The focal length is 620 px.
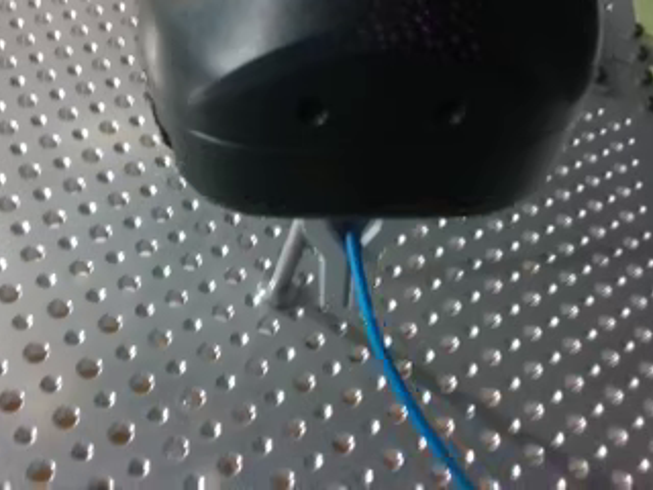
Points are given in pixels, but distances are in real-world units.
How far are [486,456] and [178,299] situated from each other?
0.464 feet

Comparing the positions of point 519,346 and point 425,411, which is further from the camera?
point 519,346

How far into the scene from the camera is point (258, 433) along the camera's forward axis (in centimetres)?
23.2

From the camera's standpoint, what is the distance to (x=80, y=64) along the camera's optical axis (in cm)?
31.8

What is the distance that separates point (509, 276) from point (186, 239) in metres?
0.160

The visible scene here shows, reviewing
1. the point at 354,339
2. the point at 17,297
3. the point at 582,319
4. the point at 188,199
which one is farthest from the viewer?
the point at 582,319

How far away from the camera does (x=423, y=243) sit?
311mm

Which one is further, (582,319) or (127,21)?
(127,21)

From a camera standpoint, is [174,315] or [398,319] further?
[398,319]

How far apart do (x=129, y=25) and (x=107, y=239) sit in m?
0.147

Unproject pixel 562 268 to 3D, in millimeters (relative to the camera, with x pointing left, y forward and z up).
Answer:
(-121, 326, -12)

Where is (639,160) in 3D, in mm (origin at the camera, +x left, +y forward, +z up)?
(-195, 399, 53)

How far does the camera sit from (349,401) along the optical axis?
250mm

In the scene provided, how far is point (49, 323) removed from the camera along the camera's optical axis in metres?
0.235

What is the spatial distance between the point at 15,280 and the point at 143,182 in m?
0.073

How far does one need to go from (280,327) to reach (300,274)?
0.030 meters

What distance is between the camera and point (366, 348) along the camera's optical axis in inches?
10.50

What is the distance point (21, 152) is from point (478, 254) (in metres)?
0.224

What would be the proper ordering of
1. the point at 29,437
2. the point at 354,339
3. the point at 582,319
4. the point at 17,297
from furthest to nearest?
the point at 582,319 > the point at 354,339 > the point at 17,297 > the point at 29,437

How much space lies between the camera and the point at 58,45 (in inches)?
12.65

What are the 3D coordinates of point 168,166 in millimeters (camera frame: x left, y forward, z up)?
(76, 295, 38)

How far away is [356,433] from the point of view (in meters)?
0.243

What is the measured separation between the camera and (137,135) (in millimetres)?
301
